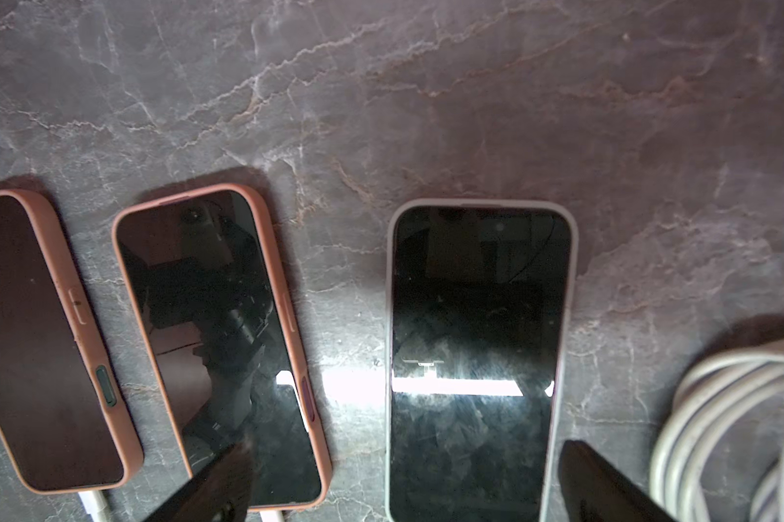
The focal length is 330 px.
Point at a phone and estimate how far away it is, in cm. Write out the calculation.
Position in the image: (193, 241)
Opposite edges: (182, 193), (262, 509)
Span in the image = √((262 - 182)² + (509 - 193)²) = 326 px
Physical span ≈ 15.4 cm
Depth = focal length × physical span / span in the image = 330 × 15.4 / 326 = 15.6 cm
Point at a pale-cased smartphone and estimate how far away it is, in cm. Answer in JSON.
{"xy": [11, 292], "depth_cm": 16.9}
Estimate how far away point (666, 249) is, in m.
0.134
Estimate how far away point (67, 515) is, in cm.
20.0
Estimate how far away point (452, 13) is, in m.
0.129
